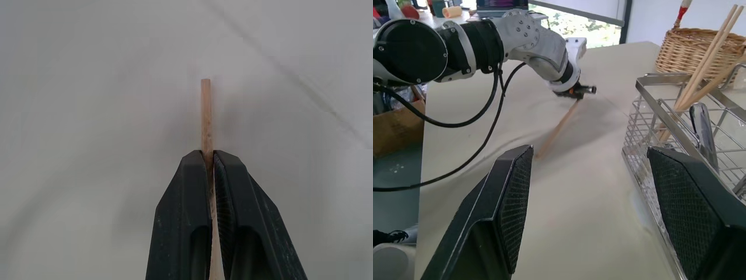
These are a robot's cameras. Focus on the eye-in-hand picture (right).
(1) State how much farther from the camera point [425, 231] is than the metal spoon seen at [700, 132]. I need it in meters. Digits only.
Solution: 0.086
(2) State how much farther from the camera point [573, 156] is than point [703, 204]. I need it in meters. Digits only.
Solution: 0.318
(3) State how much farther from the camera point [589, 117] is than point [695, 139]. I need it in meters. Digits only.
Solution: 0.261
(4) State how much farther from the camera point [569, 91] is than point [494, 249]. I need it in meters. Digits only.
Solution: 0.380
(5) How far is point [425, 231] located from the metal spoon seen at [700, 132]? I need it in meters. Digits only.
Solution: 0.326
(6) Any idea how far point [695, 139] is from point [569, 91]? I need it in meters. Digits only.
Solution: 0.273
